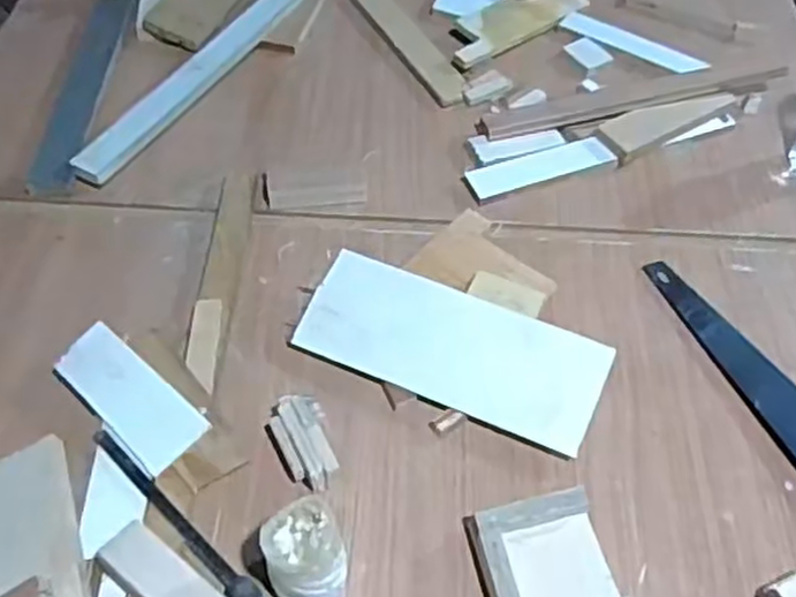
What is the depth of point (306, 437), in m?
0.739
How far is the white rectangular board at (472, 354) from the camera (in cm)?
81.6
